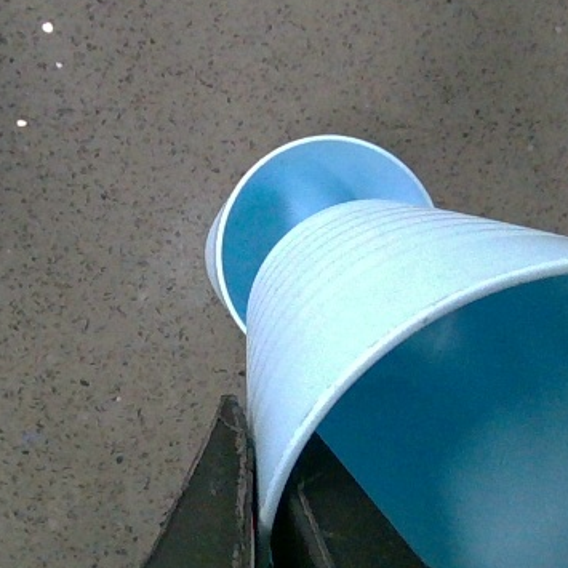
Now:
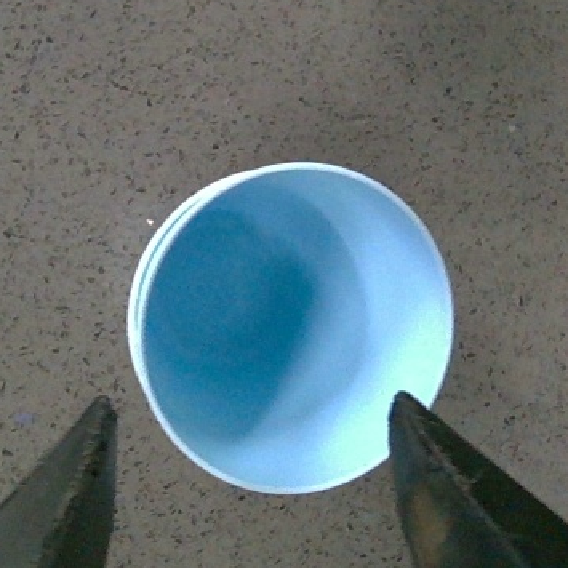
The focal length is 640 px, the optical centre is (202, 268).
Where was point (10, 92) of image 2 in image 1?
[117, 80]
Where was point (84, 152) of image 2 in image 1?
[172, 135]
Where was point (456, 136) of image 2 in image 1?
[483, 151]
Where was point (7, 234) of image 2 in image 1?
[103, 196]
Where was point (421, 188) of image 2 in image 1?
[450, 191]
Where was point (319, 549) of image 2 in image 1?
hidden
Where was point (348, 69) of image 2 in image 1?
[394, 87]
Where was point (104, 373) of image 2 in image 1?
[173, 323]
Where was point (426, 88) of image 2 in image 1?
[459, 108]
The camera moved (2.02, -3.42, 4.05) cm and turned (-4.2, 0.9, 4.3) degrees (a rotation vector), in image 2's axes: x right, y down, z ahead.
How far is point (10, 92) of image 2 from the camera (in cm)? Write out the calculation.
In image 1: (117, 80)
Lens distortion: small
Corrected for the turn = (117, 80) rotated by (4.2, -0.9, -4.3) degrees = (89, 35)
Shift in x = 89 − 10 = 79 px
Pixels from centre = 89 − 202 = -113 px
Depth = (focal length × move right − pixels from centre × move ahead) / shift = (640 × 2.02 − (-113) × 4.05) / 79 = (1292.8 − (-457.65)) / 79 = 1750.45 / 79 = 22.2 cm
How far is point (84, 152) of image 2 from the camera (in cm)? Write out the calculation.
In image 1: (172, 135)
Lens distortion: small
Corrected for the turn = (172, 135) rotated by (4.2, -0.9, -4.3) degrees = (149, 88)
Shift in x = 149 − 84 = 65 px
Pixels from centre = 149 − 202 = -53 px
Depth = (focal length × move right − pixels from centre × move ahead) / shift = (640 × 2.02 − (-53) × 4.05) / 65 = (1292.8 − (-214.65)) / 65 = 1507.45 / 65 = 23.2 cm
